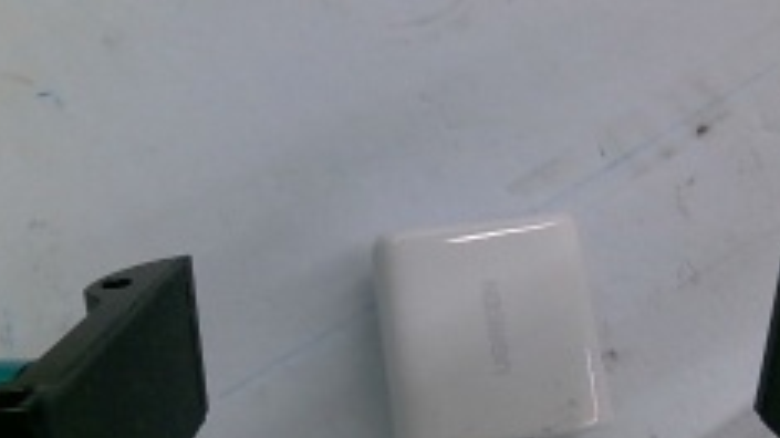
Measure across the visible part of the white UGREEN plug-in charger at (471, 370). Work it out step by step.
True span ≈ 4.5 cm
Edges: (388, 382), (599, 354)
Span in pixels = √((599 − 388)² + (382 − 354)²) = 213 px
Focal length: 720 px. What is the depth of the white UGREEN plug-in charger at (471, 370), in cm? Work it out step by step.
Distance = focal length × true span / span in pixels = 720 × 4.5 / 213 = 15.2 cm
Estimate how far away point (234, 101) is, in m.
0.191
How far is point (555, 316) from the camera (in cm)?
15.5
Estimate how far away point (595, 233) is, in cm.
19.0
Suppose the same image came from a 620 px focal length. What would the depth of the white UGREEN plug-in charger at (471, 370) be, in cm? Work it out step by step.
Distance = focal length × true span / span in pixels = 620 × 4.5 / 213 = 13.1 cm
